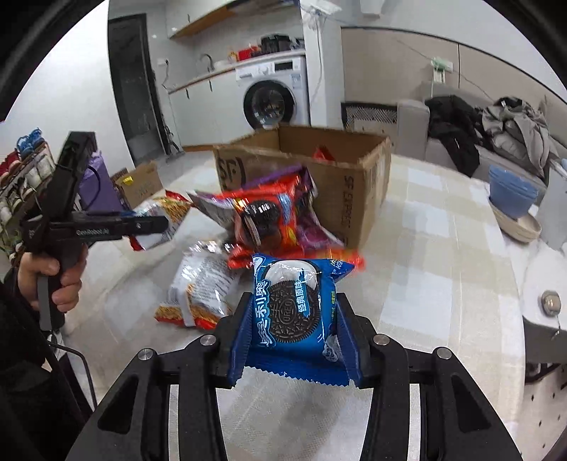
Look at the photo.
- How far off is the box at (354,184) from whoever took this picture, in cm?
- 18.5 cm
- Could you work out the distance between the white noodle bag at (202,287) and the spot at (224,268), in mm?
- 32 mm
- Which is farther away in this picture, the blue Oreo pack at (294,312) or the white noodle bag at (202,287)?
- the white noodle bag
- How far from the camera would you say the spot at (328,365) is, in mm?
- 99 mm
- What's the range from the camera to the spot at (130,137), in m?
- 2.706 m
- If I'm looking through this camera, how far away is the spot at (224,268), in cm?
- 21.0 cm
